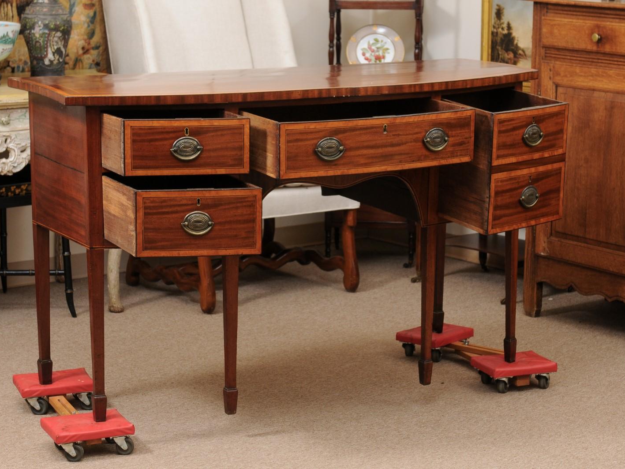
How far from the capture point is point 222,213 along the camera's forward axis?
2479mm

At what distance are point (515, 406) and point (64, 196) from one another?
1.58m

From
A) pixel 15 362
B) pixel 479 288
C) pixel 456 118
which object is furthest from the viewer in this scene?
pixel 479 288

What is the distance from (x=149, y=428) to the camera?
289 centimetres

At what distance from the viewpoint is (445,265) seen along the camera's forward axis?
499 cm

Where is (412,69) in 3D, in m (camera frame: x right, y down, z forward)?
(0.34, -0.56, 3.22)

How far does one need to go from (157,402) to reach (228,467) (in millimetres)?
538

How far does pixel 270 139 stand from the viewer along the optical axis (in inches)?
98.8

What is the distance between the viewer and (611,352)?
3602 millimetres

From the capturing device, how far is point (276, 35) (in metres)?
4.63

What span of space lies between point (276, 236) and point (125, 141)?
294 centimetres

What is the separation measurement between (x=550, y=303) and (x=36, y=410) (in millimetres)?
2315

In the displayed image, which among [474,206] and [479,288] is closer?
[474,206]

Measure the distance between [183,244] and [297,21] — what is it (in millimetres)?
2994

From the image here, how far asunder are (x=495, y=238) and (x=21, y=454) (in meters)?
2.79

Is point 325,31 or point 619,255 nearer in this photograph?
point 619,255

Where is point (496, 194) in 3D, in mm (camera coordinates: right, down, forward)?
(551, -120, 2836)

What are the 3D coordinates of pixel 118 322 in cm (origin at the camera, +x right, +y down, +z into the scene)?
(-82, 37, 399)

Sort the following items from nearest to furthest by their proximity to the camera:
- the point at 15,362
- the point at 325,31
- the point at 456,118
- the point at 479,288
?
1. the point at 456,118
2. the point at 15,362
3. the point at 479,288
4. the point at 325,31

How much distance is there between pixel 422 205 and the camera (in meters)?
3.02

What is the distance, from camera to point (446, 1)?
5.13 m

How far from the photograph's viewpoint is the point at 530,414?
9.93 feet

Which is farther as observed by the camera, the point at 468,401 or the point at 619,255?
the point at 619,255
